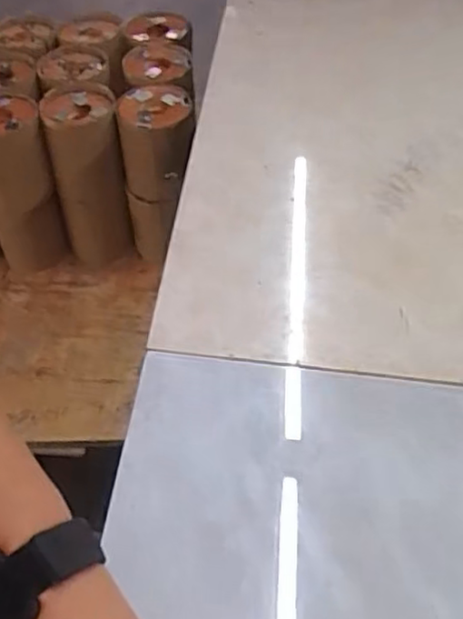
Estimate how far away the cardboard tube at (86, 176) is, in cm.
80.6
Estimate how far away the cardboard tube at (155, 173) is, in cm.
78.9
